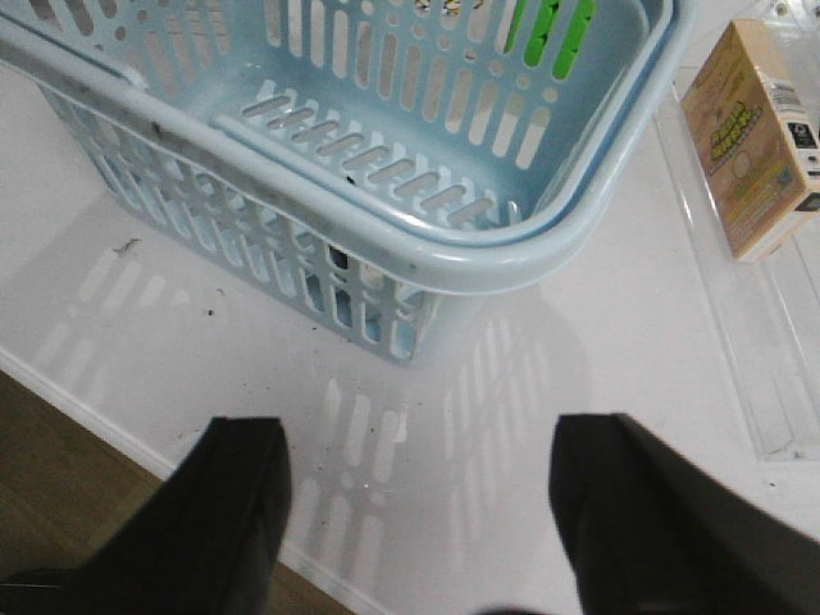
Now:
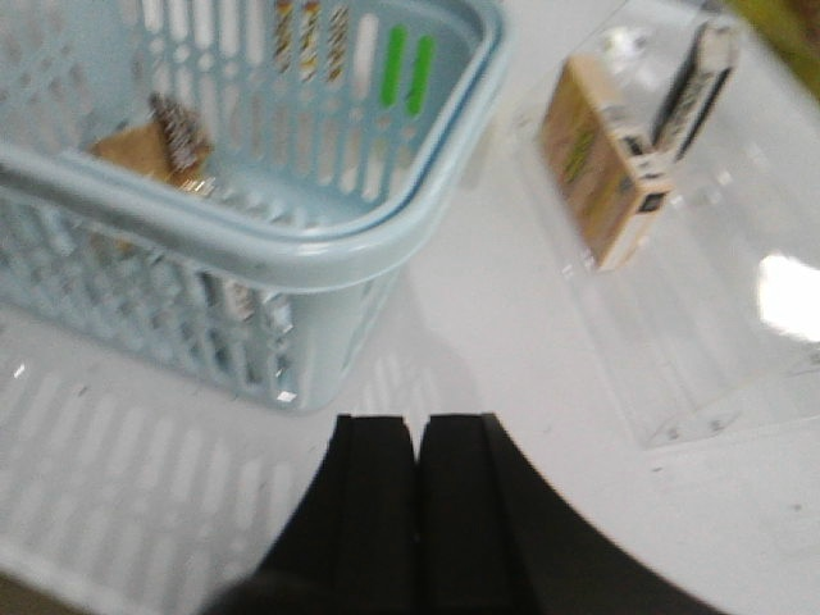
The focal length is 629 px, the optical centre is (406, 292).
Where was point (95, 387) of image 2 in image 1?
[217, 313]
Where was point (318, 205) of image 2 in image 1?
[439, 151]
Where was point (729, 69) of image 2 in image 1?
out of view
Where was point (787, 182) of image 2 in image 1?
out of view
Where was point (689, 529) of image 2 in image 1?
hidden
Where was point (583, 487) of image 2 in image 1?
hidden
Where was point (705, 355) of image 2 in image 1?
out of view
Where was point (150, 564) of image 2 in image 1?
hidden
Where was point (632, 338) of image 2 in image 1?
[761, 341]
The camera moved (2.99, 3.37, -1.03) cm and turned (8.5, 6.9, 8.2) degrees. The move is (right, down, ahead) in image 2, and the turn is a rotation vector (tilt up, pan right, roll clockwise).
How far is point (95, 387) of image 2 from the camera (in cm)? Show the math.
Match in image 1: (217, 313)
Lens distortion: small
Corrected for the turn = (217, 313) rotated by (-8.5, -6.9, -8.2) degrees = (139, 445)
Shift in y = 445 − 387 = 58 px
Pixels from centre = 445 − 292 = 153 px
Depth = (focal length × move down − pixels from centre × move ahead) / shift = (629 × 3.37 − 153 × (-1.03)) / 58 = (2119.73 − (-157.59)) / 58 = 2277.32 / 58 = 39.3 cm
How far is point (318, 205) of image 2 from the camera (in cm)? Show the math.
Match in image 1: (439, 151)
Lens distortion: small
Corrected for the turn = (439, 151) rotated by (-8.5, -6.9, -8.2) degrees = (350, 248)
Shift in y = 248 − 205 = 43 px
Pixels from centre = 248 − 292 = -44 px
Depth = (focal length × move down − pixels from centre × move ahead) / shift = (629 × 3.37 − (-44) × (-1.03)) / 43 = (2119.73 − 45.32) / 43 = 2074.41 / 43 = 48.2 cm
